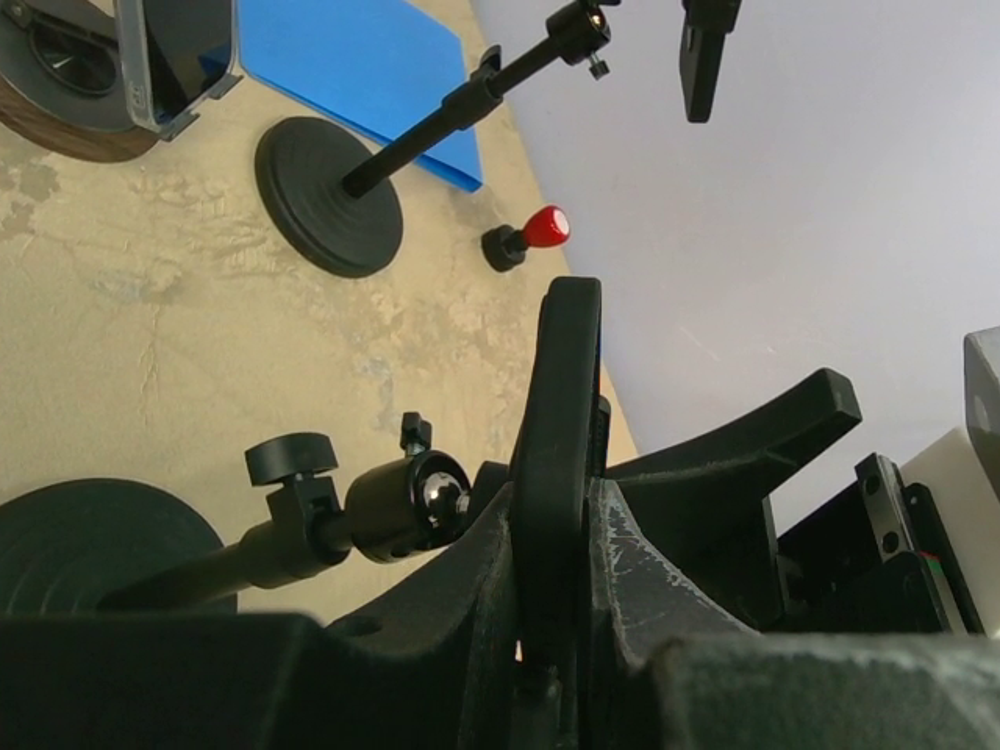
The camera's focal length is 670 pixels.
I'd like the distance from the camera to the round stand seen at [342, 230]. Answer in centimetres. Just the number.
44.0

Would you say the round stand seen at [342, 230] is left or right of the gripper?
left

